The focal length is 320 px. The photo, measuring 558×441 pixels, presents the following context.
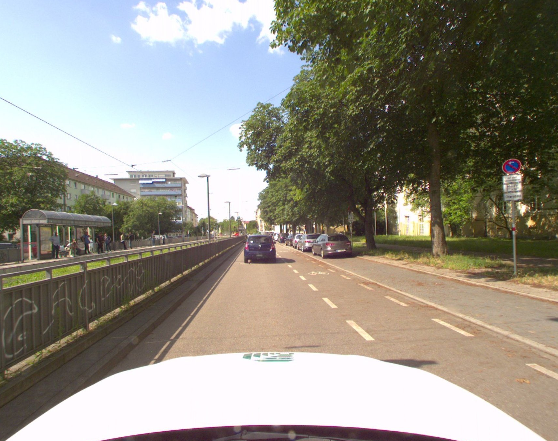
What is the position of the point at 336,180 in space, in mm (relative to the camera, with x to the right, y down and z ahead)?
(3667, -2517, 20825)

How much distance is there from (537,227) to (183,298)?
3565cm

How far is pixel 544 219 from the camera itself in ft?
98.8

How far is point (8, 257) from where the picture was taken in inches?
663

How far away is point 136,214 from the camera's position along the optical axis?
56888mm

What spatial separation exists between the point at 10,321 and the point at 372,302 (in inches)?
246

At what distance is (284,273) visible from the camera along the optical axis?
12.0 m

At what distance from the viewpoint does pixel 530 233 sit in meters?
31.6

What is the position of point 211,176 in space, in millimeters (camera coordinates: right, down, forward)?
(-3808, -2385, 17393)

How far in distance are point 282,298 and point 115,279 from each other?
376 centimetres

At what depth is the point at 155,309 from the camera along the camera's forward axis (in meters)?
5.89

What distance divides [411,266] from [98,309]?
11212 mm

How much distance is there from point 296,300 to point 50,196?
3627 cm

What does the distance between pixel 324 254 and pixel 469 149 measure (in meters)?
9.39

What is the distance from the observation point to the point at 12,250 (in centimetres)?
1709

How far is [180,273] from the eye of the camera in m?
9.44

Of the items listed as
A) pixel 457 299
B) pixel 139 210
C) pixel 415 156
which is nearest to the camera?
pixel 457 299

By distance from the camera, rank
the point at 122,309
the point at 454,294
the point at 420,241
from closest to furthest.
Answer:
1. the point at 122,309
2. the point at 454,294
3. the point at 420,241

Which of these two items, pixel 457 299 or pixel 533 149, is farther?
pixel 533 149

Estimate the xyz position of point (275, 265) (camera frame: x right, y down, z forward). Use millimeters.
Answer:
(-216, 2169, 15338)

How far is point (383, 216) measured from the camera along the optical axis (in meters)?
54.1

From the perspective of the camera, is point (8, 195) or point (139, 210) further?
point (139, 210)

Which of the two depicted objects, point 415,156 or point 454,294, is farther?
point 415,156
